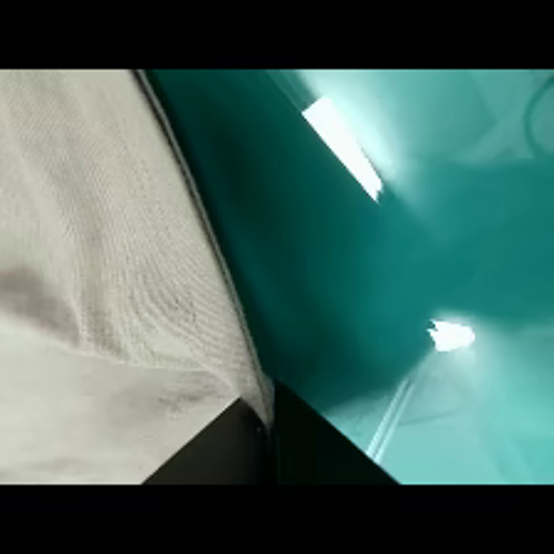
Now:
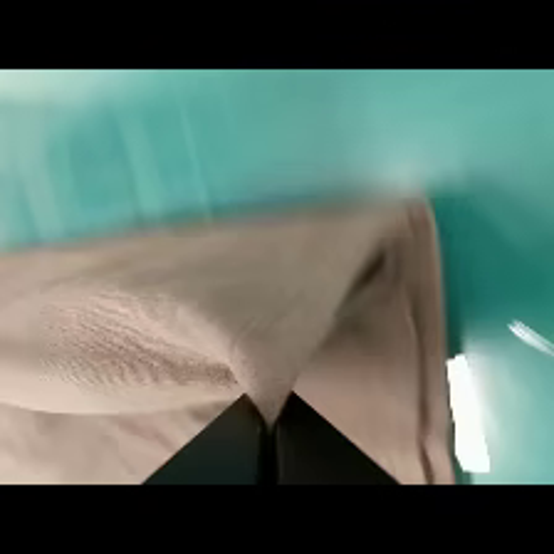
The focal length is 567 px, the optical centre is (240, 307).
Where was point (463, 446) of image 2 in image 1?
out of view
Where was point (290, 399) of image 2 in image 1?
on the gripper
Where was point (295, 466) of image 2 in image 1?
on the gripper
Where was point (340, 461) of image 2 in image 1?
on the gripper
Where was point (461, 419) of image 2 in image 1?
out of view
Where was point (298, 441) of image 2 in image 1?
on the gripper
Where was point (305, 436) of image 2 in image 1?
on the gripper
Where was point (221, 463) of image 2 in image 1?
on the gripper
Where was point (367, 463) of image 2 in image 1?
on the gripper
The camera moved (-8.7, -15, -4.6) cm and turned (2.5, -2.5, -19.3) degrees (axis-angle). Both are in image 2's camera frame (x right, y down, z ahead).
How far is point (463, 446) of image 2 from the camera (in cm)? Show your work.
Match in image 1: out of view, so can't triangulate
Depth by eye ≈ 21.9 cm
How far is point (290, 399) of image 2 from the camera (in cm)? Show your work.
Match in image 1: it moves with the camera, so can't triangulate
Depth by eye ≈ 15.0 cm
